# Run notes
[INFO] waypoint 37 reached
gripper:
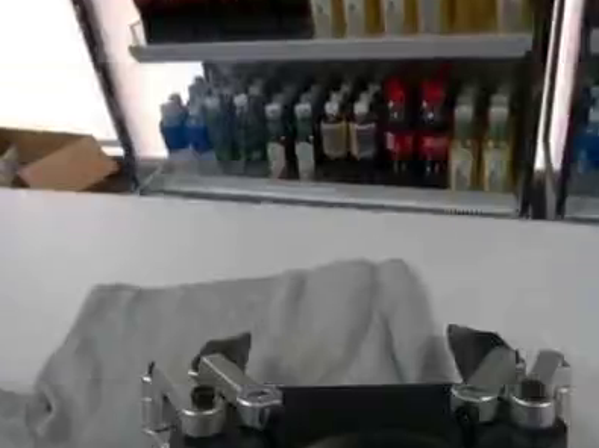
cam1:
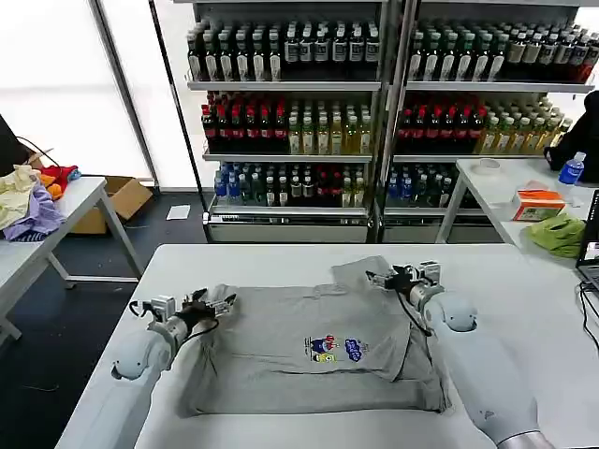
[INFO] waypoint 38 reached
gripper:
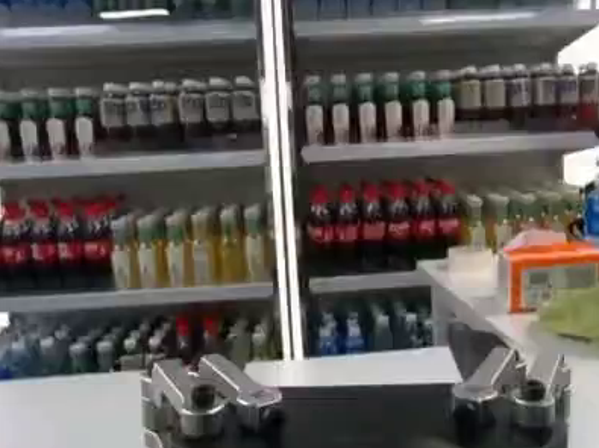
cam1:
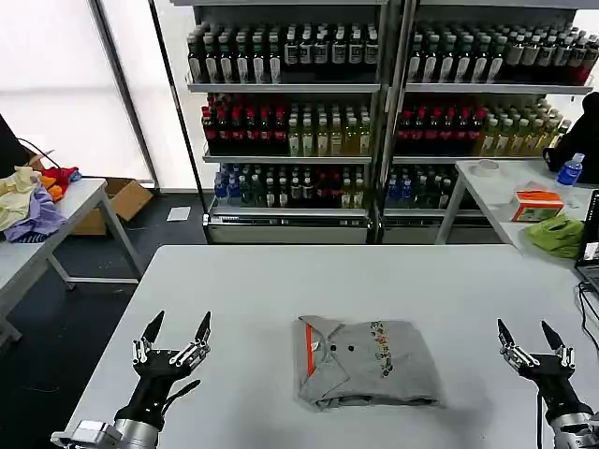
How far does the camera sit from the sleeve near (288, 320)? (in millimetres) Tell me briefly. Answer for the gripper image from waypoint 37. About 245 mm.
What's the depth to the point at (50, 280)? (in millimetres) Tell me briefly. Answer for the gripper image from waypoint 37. 306 mm, roughly.
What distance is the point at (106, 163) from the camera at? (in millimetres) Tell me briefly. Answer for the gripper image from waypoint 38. About 1388 mm.
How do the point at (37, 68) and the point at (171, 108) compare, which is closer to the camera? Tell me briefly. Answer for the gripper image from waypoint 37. The point at (171, 108), I think.
